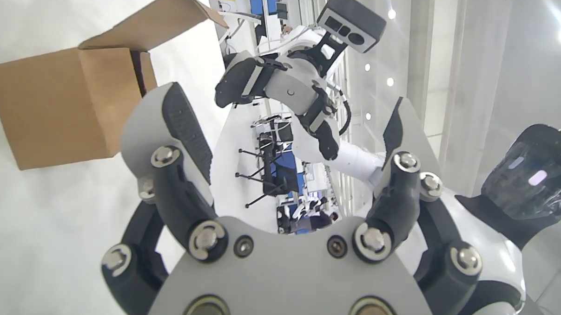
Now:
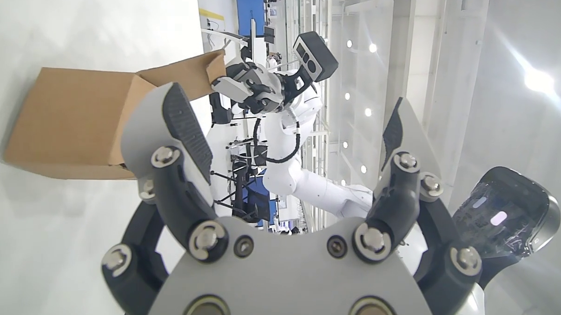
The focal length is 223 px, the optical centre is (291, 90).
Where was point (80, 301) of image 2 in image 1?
hidden
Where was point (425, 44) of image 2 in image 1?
[449, 4]
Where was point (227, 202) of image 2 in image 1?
[257, 176]
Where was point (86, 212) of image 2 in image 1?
[114, 189]
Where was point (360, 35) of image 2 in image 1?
[378, 1]
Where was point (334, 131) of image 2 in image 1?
[356, 103]
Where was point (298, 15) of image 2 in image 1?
out of view
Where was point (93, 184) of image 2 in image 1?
[118, 163]
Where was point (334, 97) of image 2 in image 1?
[354, 69]
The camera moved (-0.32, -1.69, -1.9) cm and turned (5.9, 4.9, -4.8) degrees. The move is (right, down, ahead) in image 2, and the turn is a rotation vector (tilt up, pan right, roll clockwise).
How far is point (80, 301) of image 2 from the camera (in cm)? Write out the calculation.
Match in image 1: hidden, so can't triangulate
Depth by eye ≈ 19.8 cm
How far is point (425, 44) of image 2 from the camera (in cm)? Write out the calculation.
Match in image 1: (449, 4)
Lens distortion: small
With the camera's turn undone = (449, 4) rotated by (-5.9, -4.9, 4.8) degrees = (423, 45)
Parallax in x = 423 − 425 = -2 px, too small to triangulate
Depth by eye ≈ 438.0 cm
